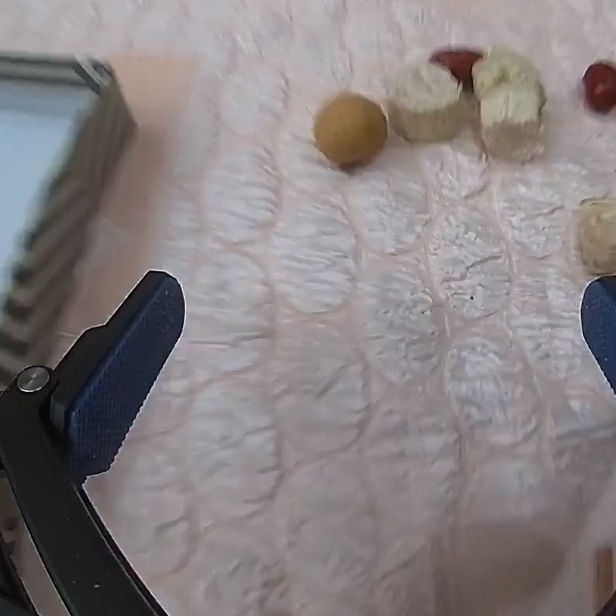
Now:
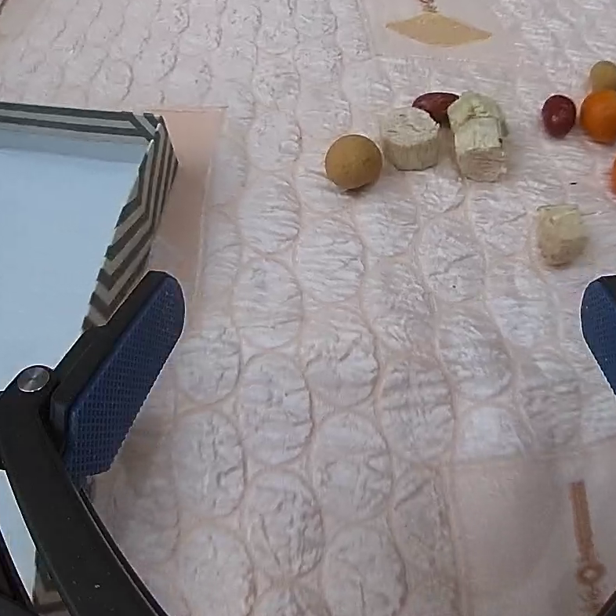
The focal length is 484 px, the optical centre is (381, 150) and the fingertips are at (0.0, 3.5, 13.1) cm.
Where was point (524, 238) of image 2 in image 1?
[560, 237]
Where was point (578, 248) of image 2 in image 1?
out of view
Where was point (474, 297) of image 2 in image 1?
[496, 313]
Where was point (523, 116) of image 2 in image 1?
[561, 84]
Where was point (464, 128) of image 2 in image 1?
[493, 94]
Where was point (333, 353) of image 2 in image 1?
[311, 383]
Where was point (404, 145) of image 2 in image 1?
[416, 110]
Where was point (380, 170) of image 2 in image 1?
[384, 140]
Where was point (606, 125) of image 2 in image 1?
out of view
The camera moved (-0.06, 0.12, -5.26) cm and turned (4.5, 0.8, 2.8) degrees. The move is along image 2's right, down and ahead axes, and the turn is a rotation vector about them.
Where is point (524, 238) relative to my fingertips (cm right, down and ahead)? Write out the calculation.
In image 1: (560, 237)
Lens distortion: too large to triangulate
Depth by eye: about 22.8 cm
Right of the camera: about 7.0 cm
Down from the camera: about 4.3 cm
From the fingertips = (right, down, depth) - fingertips = (7.0, 4.3, 22.8) - (0.0, 3.5, 13.1) = (7.0, 0.8, 9.7) cm
Would the fingertips close on that exact spot? no
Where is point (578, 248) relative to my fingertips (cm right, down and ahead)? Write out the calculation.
In image 1: out of view, so can't triangulate
Depth by eye: about 21.0 cm
Right of the camera: about 9.3 cm
Down from the camera: about 4.6 cm
From the fingertips = (right, down, depth) - fingertips = (9.3, 4.6, 21.0) - (0.0, 3.5, 13.1) = (9.3, 1.1, 7.9) cm
Would the fingertips close on that exact spot? no
